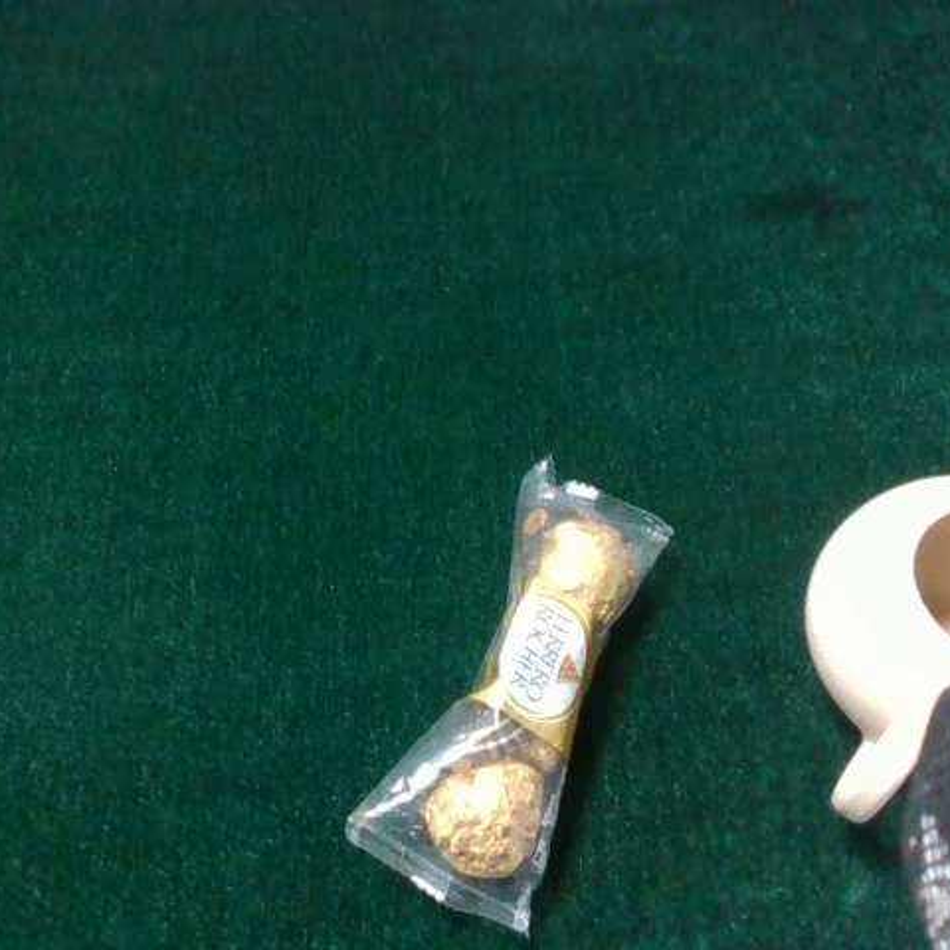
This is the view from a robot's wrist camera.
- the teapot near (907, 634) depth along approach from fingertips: 0.181 meters
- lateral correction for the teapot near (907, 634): right
